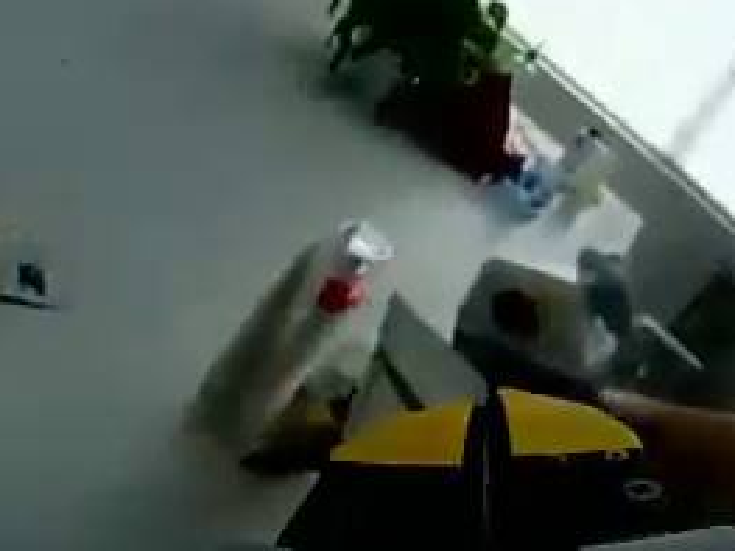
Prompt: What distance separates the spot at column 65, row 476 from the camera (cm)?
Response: 31.4 cm.

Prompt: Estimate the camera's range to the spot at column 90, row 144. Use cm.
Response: 54.1 cm or so.

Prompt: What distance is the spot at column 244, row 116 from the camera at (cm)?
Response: I'd say 78.4 cm.

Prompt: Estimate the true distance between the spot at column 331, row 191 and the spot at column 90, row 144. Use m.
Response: Roughly 0.334 m in a straight line.

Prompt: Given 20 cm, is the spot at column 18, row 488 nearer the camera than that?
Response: No

